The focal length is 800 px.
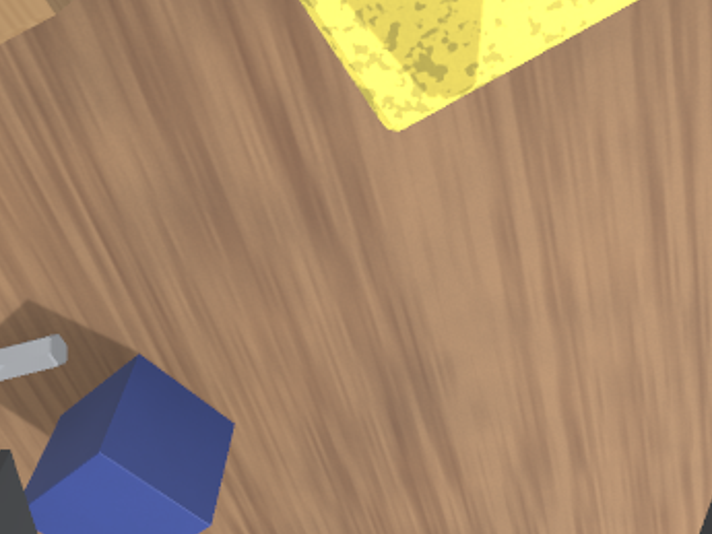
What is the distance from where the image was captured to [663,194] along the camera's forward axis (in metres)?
0.19

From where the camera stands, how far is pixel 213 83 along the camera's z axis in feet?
0.60

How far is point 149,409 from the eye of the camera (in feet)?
0.72

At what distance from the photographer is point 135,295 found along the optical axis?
218mm

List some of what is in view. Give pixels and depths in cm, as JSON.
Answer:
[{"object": "cube", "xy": [131, 471], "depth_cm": 20.4}]

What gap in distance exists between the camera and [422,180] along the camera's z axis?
7.64 inches

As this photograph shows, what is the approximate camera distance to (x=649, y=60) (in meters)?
0.17

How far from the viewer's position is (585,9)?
0.471 feet

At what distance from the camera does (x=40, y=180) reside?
199mm
